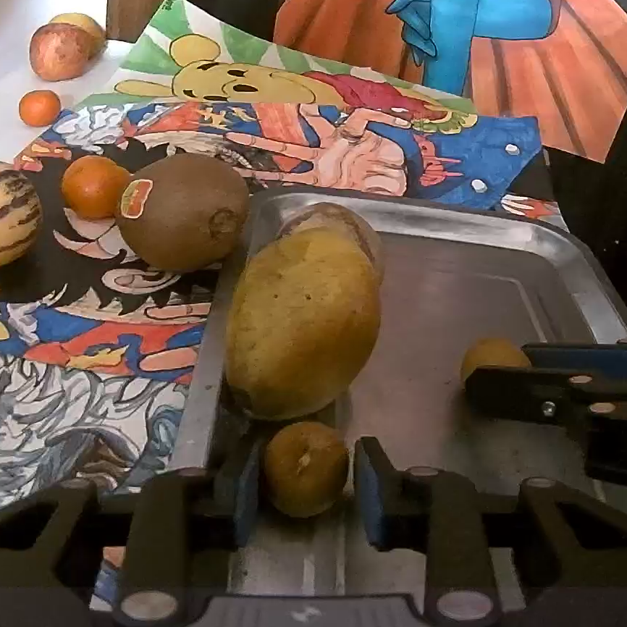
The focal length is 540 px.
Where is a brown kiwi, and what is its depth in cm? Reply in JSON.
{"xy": [183, 211], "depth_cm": 21.3}
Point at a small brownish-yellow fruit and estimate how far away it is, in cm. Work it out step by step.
Location: (307, 468)
Endpoints: (305, 420), (305, 518)
Size in pixels = 518 − 420 = 98 px
Physical size ≈ 2.8 cm
Depth = focal length × physical size / size in pixels = 540 × 2.8 / 98 = 15.4 cm
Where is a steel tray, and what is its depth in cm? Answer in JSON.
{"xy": [483, 280], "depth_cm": 27.4}
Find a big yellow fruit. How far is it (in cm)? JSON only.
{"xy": [303, 316], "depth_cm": 16.7}
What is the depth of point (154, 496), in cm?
8.9
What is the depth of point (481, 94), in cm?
76.2
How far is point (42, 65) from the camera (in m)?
0.424
